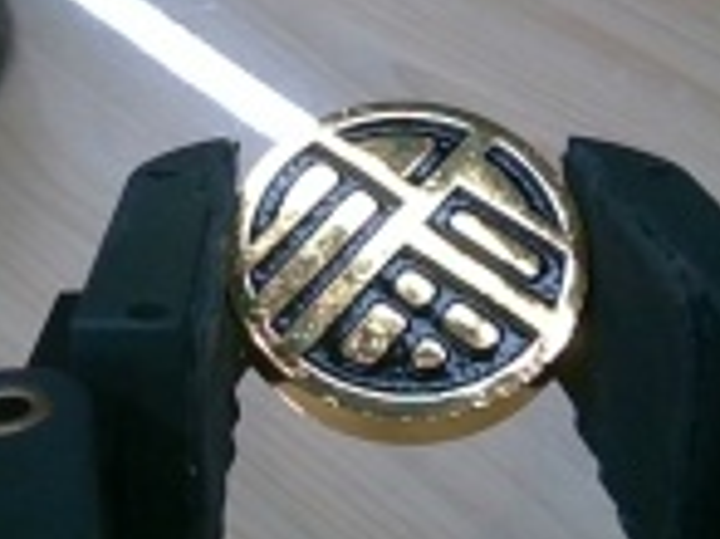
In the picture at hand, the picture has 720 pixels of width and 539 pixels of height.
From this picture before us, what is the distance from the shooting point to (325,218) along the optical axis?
9.4 cm

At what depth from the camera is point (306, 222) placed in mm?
94

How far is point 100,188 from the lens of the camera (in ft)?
0.821

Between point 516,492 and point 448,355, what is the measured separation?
0.452ft

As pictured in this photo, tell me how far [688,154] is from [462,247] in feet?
0.585

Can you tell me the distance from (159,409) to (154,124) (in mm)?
196

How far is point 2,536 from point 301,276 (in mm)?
40

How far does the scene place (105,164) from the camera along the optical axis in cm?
25.4

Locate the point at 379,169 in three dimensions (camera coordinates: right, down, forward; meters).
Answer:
(0.002, -0.009, 0.096)

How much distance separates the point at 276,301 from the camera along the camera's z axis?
0.090 meters

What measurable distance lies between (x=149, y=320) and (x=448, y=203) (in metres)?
0.032

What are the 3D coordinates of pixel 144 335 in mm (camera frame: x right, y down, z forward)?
(-14, 4, 71)

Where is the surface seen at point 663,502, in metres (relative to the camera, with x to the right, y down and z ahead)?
(0.021, 0.016, 0.079)

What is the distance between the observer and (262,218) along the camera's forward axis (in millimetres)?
94

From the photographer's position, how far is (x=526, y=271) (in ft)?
0.299

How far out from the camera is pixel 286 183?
0.096m

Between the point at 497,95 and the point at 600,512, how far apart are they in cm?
10.2

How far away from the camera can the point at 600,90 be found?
0.866 feet
